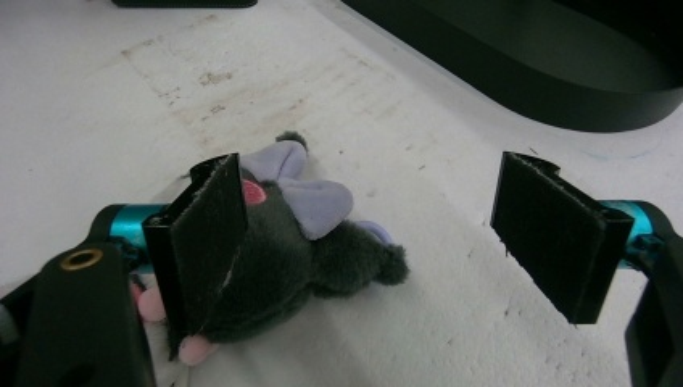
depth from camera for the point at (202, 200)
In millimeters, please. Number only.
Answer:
78
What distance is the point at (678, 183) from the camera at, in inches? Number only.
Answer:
7.1
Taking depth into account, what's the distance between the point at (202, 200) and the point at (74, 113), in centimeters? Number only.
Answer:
19.5
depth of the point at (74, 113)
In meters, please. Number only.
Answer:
0.213
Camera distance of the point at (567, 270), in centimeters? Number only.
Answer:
7.7
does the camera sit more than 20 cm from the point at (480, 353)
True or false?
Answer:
False.
